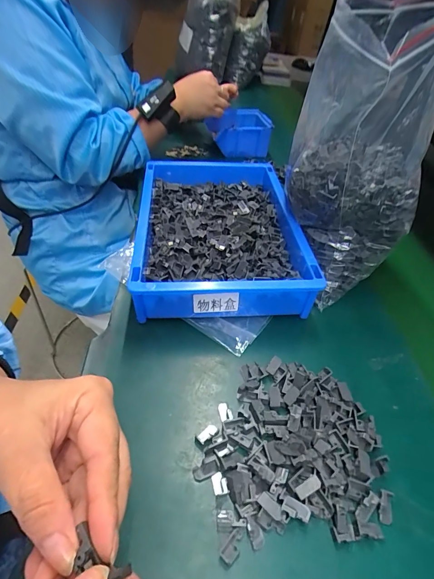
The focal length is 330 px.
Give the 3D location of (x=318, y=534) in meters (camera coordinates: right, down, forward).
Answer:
(0.077, 0.186, 0.253)

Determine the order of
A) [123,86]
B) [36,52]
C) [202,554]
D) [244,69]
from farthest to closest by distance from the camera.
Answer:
[244,69], [123,86], [36,52], [202,554]

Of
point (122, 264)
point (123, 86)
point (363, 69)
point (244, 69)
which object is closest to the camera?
point (363, 69)

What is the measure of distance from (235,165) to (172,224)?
0.187 metres

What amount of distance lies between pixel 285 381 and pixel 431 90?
0.994 feet

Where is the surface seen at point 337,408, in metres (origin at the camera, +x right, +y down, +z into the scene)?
(0.114, 0.112, 0.314)

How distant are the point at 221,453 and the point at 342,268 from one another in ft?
0.855

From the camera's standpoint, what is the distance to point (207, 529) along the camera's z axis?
0.252 m

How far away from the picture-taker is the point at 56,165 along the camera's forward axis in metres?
0.594

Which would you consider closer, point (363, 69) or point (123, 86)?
point (363, 69)

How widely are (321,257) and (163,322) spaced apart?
0.211 meters

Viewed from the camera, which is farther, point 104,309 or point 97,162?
point 104,309

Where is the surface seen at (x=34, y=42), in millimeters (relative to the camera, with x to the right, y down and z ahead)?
(-280, -379, 511)

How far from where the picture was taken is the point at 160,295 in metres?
0.353

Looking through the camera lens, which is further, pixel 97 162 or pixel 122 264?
pixel 97 162

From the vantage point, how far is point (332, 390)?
33.2 cm

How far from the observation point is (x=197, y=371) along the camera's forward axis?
34.9cm

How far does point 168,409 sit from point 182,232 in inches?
9.22

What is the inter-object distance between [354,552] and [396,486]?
66 millimetres

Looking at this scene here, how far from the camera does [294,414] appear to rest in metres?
0.308

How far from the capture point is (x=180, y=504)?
0.865ft

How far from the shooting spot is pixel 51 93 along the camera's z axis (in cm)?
53.1

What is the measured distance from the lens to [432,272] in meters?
0.525
